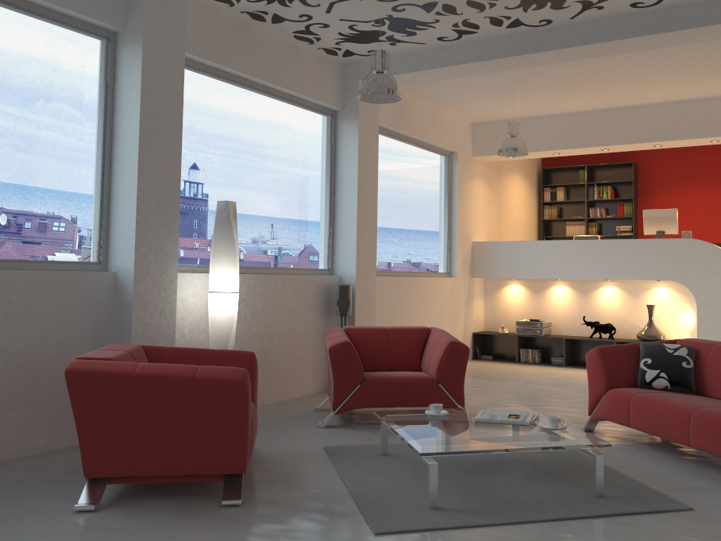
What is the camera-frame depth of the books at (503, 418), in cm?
447.4
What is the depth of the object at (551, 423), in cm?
424.7
